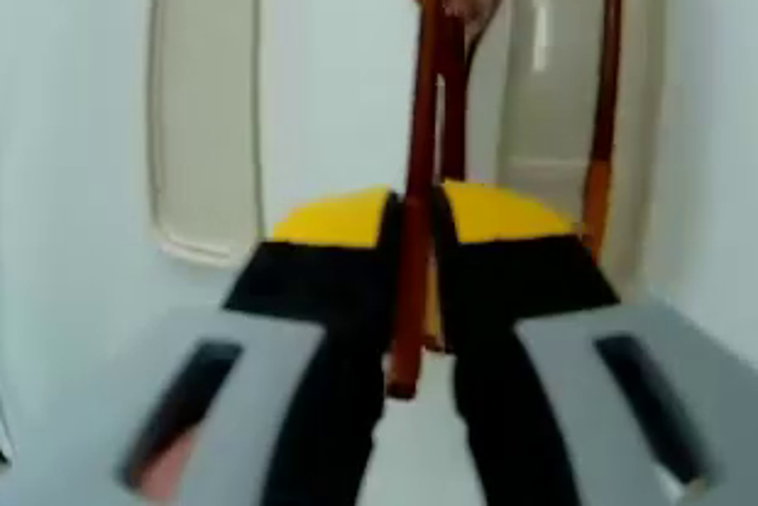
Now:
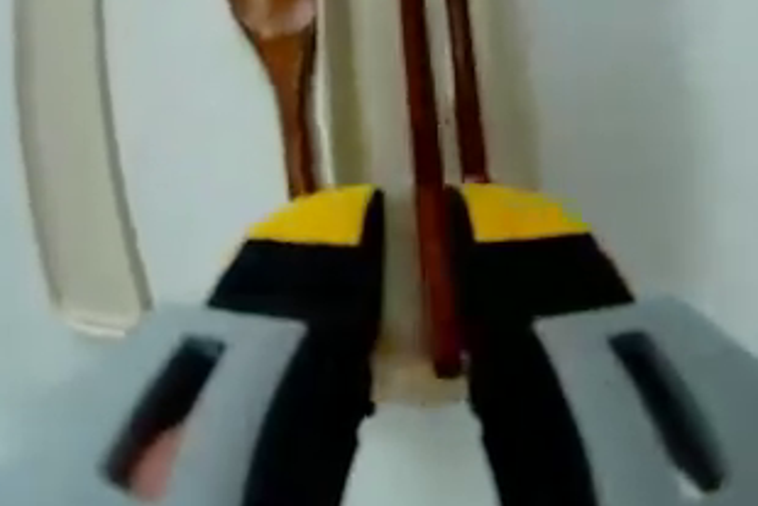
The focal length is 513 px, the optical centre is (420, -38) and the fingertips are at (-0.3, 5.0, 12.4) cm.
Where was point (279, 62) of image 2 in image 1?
[449, 41]
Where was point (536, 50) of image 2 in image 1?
[668, 65]
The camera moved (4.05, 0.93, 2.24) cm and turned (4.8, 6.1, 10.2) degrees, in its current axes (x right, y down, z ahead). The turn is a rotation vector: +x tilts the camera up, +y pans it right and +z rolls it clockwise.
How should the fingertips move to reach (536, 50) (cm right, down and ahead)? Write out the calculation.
Same point in image 1: (668, 65)
Lens distortion: too large to triangulate
Depth by eye ~ 14.4 cm
Right of the camera = (x - centre x) * depth / focal length = (536 - 420) * 14.4 / 513 = 3.3 cm
Down from the camera = (y - centre y) * depth / focal length = (50 - (-38)) * 14.4 / 513 = 2.5 cm
From the fingertips = (right, down, depth) - fingertips = (3.3, 2.5, 14.4) - (-0.3, 5.0, 12.4) = (3.6, -2.5, 2.0) cm
Between the fingers? no
